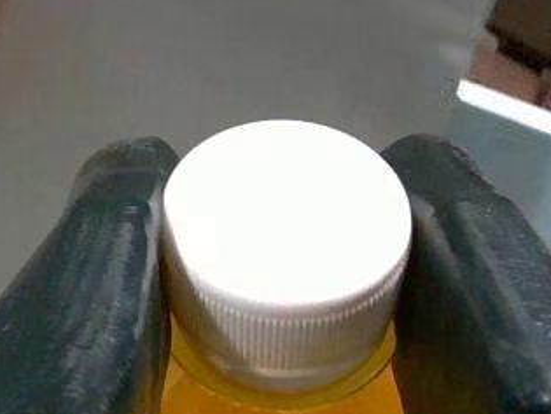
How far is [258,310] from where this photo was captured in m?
0.071

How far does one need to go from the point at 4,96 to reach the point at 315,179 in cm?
17.0

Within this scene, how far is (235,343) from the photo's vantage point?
7.5 cm

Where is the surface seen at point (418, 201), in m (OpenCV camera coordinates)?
(0.016, -0.001, 0.081)

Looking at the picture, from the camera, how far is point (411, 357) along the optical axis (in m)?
0.080

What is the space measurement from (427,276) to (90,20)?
178 millimetres

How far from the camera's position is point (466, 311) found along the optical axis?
0.067m

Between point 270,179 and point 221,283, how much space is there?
0.050 ft

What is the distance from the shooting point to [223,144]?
3.35 inches

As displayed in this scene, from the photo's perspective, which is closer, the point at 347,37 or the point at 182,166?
the point at 182,166

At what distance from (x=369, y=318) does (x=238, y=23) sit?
20.3 cm

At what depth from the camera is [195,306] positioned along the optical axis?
0.075 metres

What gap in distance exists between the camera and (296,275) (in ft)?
0.237

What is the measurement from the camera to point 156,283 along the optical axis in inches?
2.77

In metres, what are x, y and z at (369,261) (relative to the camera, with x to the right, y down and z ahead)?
(0.010, 0.005, 0.074)

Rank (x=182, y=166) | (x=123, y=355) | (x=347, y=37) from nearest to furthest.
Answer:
1. (x=123, y=355)
2. (x=182, y=166)
3. (x=347, y=37)

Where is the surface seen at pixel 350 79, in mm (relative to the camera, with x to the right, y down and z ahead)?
(35, -60, 328)

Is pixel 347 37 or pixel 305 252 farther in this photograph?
pixel 347 37

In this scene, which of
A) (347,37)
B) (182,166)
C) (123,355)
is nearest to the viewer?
(123,355)

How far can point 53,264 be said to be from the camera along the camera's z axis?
66mm

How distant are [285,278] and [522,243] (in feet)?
0.076
